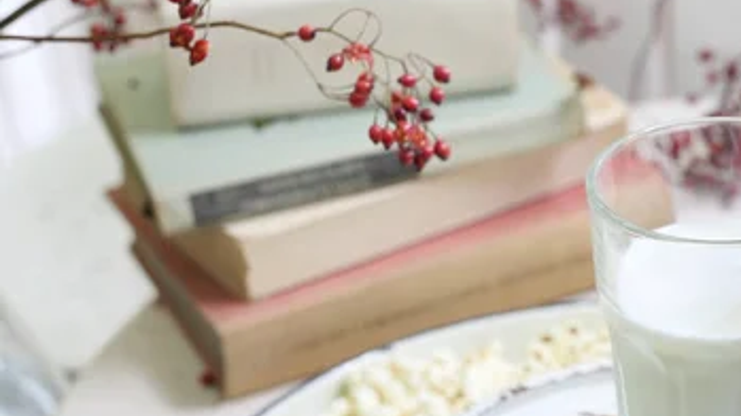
What is the longest measurement of the green book near (311, 141)?
18.9 centimetres
How far does the camera sit from the green book near (311, 141)?
87.2 centimetres
In this picture, how far from the camera is the stack of books near (353, 213)?
86.9 centimetres
From end to end, how long is the stack of books near (353, 213)?
22.0 centimetres
The stack of books near (353, 213) is how far from the tall drinking glass near (716, 330)?
25.1 centimetres
